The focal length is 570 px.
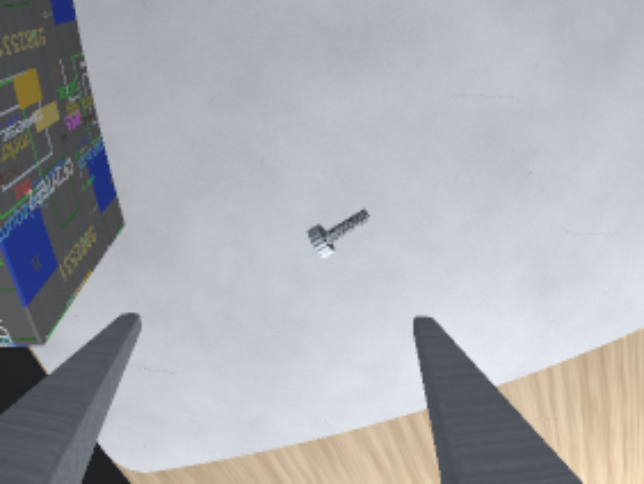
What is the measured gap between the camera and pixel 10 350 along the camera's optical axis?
50.52 inches

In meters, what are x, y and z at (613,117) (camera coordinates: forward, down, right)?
(0.197, -0.046, 0.114)

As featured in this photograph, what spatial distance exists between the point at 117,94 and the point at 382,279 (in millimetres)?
124

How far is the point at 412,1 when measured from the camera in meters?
0.18

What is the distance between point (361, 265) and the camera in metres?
0.22

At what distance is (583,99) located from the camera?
0.19 metres

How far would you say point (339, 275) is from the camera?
223mm

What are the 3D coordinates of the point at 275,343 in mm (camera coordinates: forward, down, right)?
(238, 43, -20)

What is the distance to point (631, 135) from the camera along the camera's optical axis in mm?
201

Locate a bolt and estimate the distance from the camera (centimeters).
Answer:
(334,234), 20.6 centimeters

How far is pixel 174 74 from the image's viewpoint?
7.38 inches

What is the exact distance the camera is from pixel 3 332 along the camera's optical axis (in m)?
0.14
